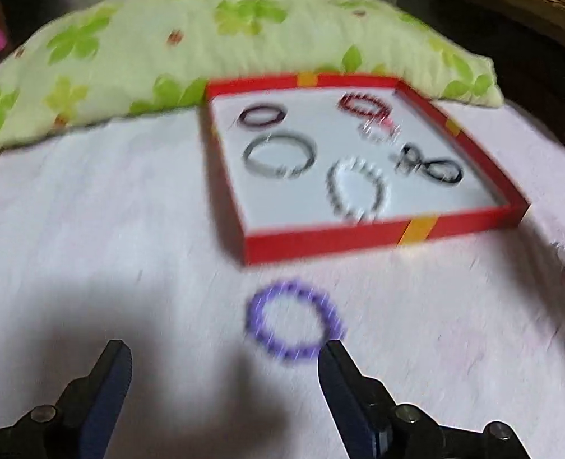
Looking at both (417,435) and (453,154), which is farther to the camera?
(453,154)

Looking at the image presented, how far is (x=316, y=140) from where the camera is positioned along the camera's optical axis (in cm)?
33.8

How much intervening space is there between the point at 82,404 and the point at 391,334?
0.18 meters

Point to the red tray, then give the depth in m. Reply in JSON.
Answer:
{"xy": [384, 240], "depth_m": 0.237}

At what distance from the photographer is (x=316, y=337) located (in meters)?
0.20

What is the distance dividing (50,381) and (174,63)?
35.5cm

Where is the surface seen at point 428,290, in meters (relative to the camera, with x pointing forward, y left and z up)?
(0.222, -0.103, -0.040)

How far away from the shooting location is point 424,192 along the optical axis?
295 mm

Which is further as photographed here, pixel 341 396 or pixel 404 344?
pixel 404 344

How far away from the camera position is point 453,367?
182mm

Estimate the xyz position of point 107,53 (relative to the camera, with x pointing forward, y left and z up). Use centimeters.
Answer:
(34.1, 20.2, 22.2)

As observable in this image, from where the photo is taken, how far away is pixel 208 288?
0.22 m

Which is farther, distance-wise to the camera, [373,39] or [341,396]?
[373,39]

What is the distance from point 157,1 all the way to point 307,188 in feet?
1.17

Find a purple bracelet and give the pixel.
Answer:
[292,321]

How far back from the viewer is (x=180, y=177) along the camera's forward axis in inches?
11.63

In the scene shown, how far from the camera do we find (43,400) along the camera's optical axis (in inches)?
5.72

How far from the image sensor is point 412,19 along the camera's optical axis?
583mm

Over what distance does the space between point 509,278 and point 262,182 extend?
0.22m
